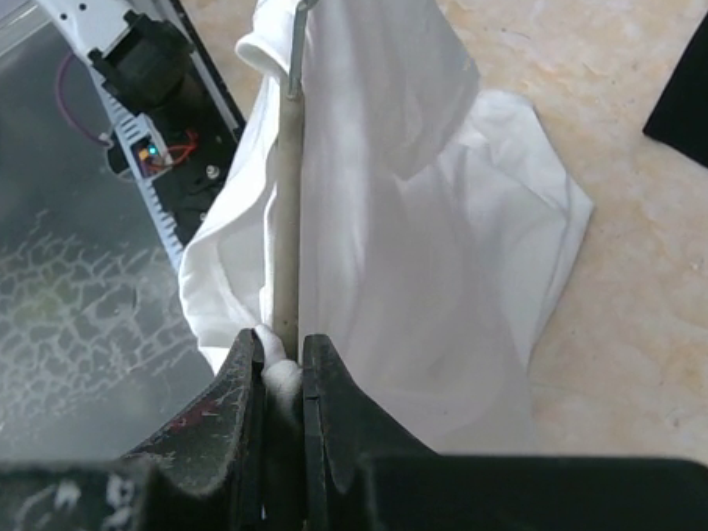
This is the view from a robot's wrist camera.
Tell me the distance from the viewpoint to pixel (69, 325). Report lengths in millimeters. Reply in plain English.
Relative to the camera, pixel (69, 325) sits at a depth of 627 mm.

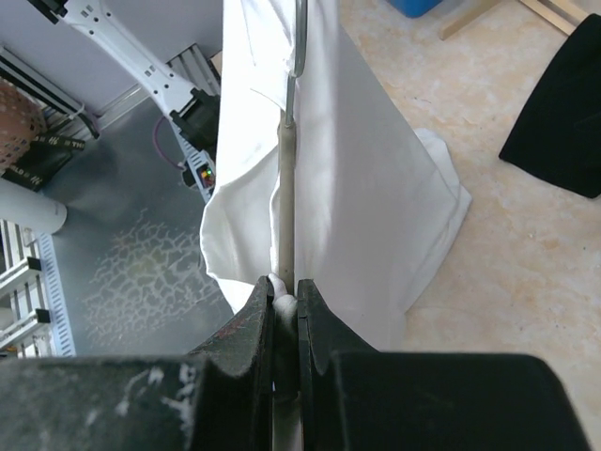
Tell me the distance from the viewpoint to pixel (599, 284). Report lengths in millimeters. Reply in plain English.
Relative to the camera, pixel (599, 284) sits at a depth of 460 mm.

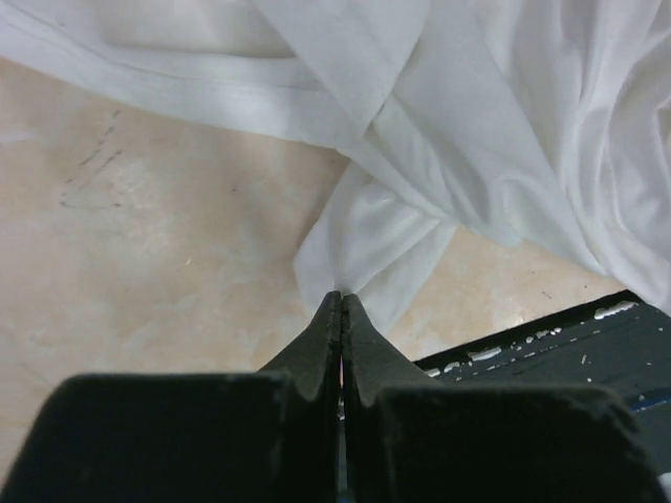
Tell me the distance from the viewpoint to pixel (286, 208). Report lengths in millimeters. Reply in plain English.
Relative to the camera, pixel (286, 208) sits at a depth of 171 mm.

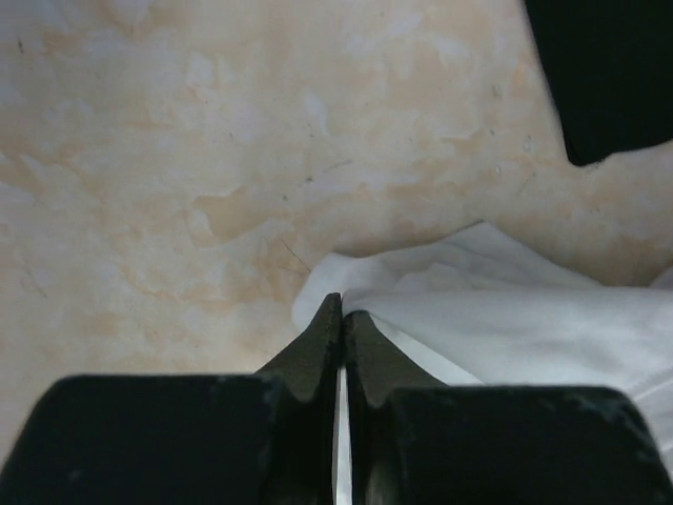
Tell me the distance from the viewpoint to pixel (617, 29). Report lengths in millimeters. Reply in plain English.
Relative to the camera, pixel (617, 29) sits at a depth of 242 mm.

